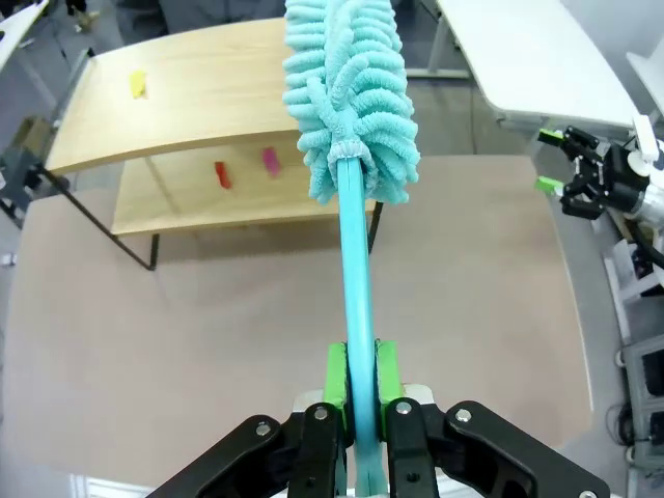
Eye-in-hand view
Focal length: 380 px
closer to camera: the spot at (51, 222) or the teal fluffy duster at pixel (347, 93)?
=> the teal fluffy duster at pixel (347, 93)
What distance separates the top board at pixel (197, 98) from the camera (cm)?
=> about 36.3 cm
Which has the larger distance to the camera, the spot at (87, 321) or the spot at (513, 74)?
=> the spot at (513, 74)
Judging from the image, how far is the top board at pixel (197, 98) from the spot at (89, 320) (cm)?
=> about 50.0 cm
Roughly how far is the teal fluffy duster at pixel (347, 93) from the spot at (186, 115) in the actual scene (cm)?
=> about 28.6 cm
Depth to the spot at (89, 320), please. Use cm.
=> about 60.8 cm
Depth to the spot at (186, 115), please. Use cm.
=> about 35.4 cm
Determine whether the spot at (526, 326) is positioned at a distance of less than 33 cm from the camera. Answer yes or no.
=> no
